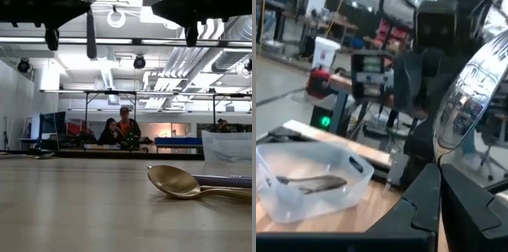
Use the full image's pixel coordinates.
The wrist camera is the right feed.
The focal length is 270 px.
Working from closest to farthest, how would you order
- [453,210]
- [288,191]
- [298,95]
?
[453,210]
[288,191]
[298,95]

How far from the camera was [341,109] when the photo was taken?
186.9 cm

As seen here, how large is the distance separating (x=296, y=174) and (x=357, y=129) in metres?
2.067

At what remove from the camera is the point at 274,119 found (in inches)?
115.90

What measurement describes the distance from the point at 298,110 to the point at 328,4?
8.854 ft

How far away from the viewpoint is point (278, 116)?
9.960ft

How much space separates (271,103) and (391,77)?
3266 mm

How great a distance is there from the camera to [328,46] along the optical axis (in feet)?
16.015

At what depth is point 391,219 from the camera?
6.2 cm

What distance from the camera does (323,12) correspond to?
16.972 ft

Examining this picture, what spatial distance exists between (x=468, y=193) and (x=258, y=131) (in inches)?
109.01

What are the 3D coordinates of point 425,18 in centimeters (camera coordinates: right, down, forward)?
(4.8, -11.8, 29.5)

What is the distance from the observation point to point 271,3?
17.315 ft

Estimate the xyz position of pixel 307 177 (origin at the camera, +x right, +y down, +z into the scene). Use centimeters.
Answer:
(-15.9, 11.1, 60.2)

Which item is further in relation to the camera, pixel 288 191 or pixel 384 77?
pixel 288 191

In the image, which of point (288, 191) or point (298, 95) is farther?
point (298, 95)

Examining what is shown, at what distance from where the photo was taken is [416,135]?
0.639 metres
